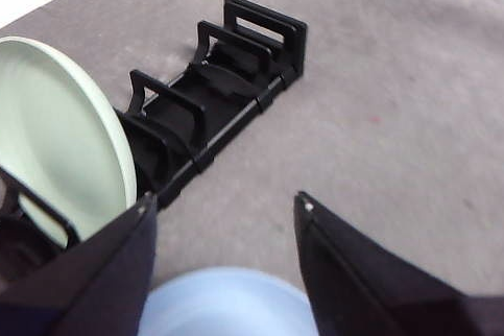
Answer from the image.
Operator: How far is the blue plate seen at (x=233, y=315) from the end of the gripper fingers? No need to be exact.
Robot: 29 cm
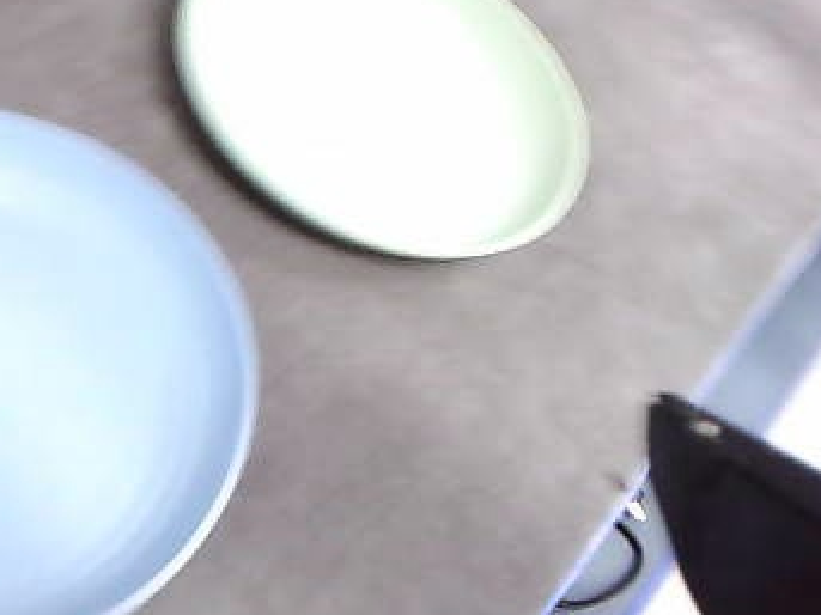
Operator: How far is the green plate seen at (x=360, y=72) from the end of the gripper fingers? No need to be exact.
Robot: 41 cm
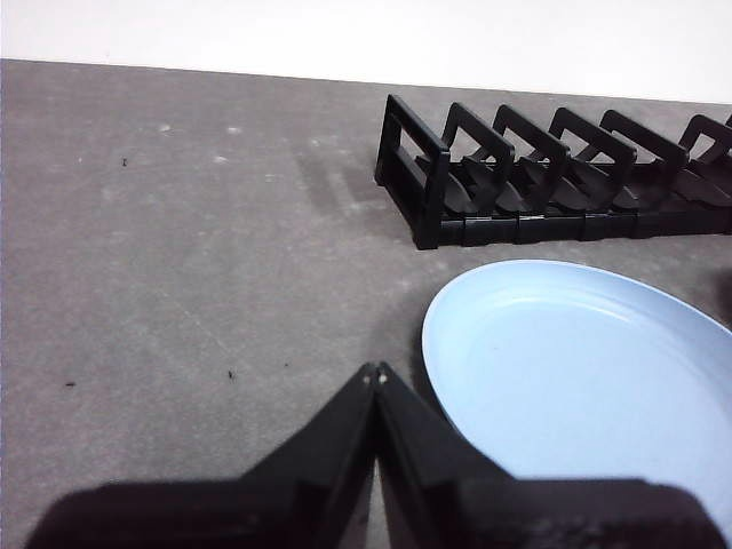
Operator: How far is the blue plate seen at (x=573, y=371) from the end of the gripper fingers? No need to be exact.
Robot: 21 cm
